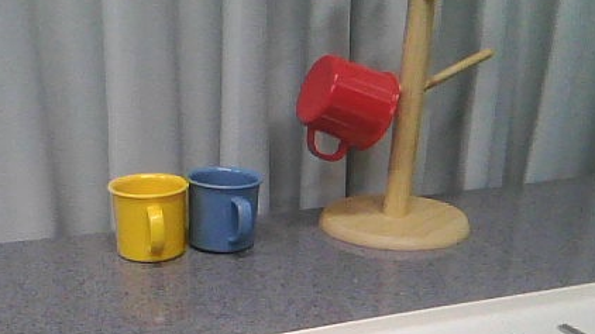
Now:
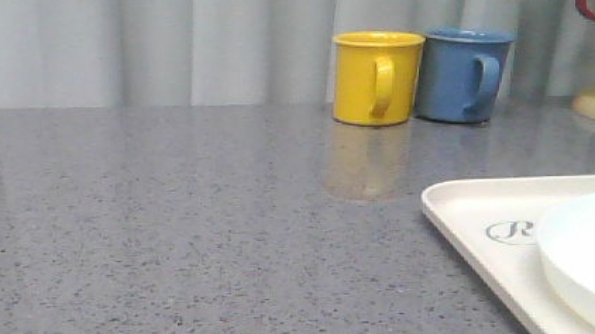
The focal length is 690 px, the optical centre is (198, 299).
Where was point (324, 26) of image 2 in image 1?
[101, 165]
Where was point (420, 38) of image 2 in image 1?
[184, 184]
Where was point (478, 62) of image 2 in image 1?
[234, 205]
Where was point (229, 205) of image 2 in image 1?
out of view
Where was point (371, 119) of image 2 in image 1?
[151, 257]
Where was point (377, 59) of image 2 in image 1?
[148, 208]
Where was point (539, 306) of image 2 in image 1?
out of view
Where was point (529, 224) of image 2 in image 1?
out of view
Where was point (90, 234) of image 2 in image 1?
out of view
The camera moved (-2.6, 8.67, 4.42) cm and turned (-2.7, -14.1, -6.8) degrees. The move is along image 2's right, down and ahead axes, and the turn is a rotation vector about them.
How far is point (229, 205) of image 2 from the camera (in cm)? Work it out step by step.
In image 1: out of view, so can't triangulate
Depth: about 42.1 cm
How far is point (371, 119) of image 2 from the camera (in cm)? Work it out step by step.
In image 1: (151, 257)
Lens distortion: small
With the camera's turn undone = (151, 257) rotated by (2.7, 14.1, 6.8) degrees = (329, 228)
Parallax in y = 228 - 119 = 109 px
Pixels from centre = 228 - 299 = -71 px
Depth = (focal length * move down - pixels from centre * move ahead) / parallax = (690 * 8.67 - (-71) * 4.42) / 109 = (5982.3 - (-313.82)) / 109 = 6296.12 / 109 = 57.8 cm
